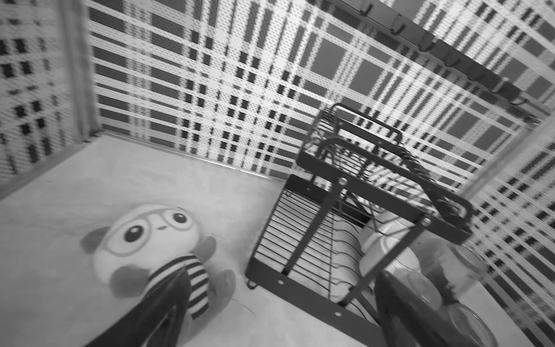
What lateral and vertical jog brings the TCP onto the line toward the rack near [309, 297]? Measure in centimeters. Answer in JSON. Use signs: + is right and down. {"right_cm": 4.5, "down_cm": 21.0}
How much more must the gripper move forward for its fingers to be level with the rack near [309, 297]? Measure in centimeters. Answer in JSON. {"estimate_cm": 12.4}
